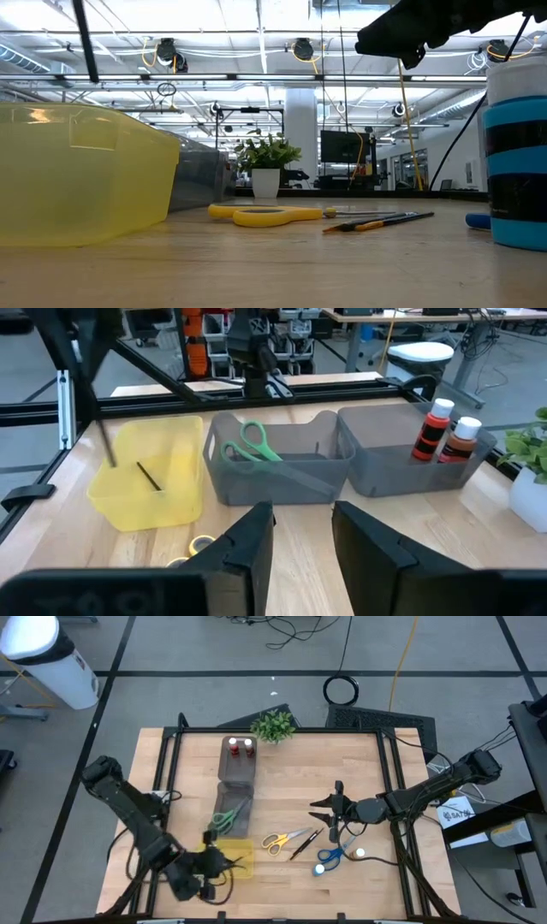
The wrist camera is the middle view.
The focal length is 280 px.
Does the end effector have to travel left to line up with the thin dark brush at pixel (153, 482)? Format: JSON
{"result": true}
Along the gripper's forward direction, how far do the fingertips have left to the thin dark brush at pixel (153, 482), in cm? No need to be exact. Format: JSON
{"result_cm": 29}
